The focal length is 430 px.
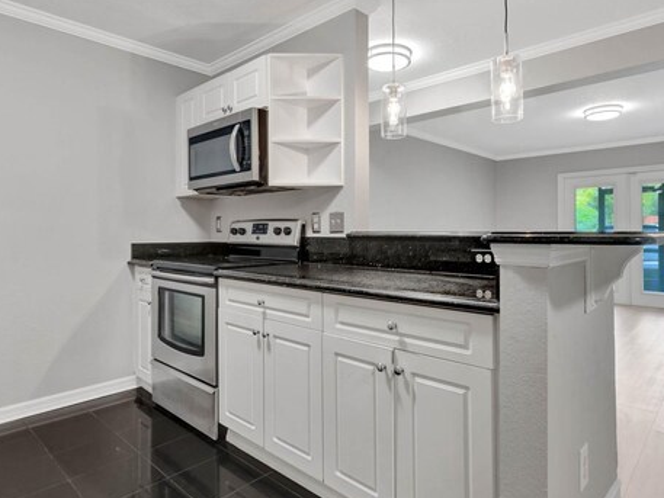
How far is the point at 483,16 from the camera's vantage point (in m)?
2.64

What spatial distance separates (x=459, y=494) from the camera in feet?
4.39

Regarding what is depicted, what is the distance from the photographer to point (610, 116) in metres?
4.76

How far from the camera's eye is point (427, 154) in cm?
610

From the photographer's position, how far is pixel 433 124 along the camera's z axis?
17.8 feet

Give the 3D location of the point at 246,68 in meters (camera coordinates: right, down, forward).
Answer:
(-0.52, -1.10, 2.58)

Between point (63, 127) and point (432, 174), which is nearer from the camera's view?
point (63, 127)

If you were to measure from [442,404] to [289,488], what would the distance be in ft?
3.08

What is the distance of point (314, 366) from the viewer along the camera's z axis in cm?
176

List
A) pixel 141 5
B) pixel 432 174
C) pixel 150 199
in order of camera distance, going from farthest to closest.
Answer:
pixel 432 174, pixel 150 199, pixel 141 5

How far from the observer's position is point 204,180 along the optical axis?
288 cm

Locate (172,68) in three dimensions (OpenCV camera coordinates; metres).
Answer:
(-1.21, -1.37, 3.21)

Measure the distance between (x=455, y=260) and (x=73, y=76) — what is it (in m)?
2.64

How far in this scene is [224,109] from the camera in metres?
2.73

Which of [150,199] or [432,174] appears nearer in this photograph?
[150,199]

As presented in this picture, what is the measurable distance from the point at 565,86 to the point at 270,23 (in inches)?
84.5

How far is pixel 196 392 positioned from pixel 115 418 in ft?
2.21

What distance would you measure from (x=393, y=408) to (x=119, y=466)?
1.45 m

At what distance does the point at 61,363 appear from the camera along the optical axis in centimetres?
275

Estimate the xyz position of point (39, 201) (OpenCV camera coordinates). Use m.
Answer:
(-1.77, -0.30, 2.63)

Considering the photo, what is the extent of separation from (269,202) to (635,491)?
2.52 m

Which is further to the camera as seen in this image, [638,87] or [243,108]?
[638,87]

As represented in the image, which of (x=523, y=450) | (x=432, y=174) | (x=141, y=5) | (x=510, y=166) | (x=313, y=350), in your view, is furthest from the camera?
(x=510, y=166)
